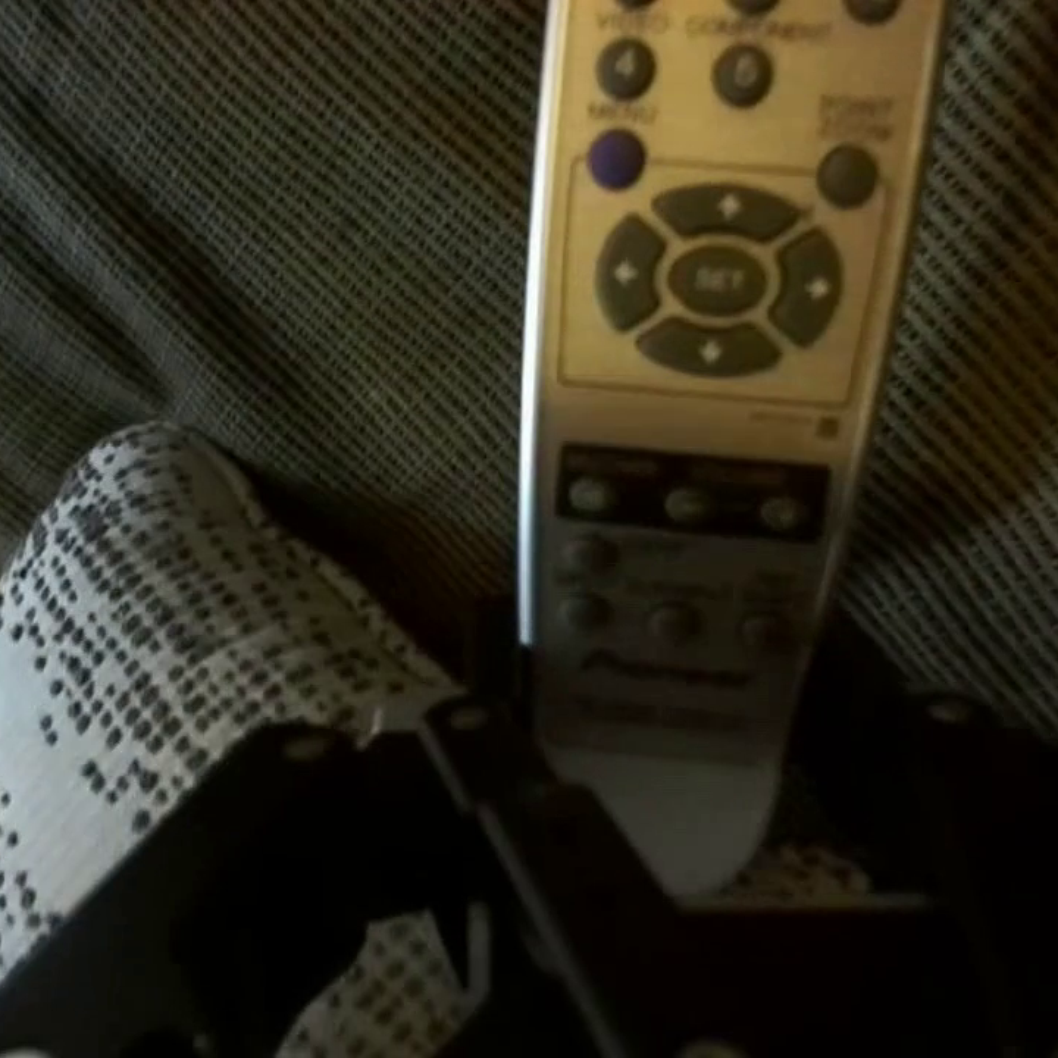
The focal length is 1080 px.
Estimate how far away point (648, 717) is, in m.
0.141
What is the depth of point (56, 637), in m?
0.359
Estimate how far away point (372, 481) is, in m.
0.367
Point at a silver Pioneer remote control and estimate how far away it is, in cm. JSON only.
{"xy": [735, 108], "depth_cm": 10.9}
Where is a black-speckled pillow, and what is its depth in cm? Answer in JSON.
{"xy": [174, 629], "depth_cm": 33.1}
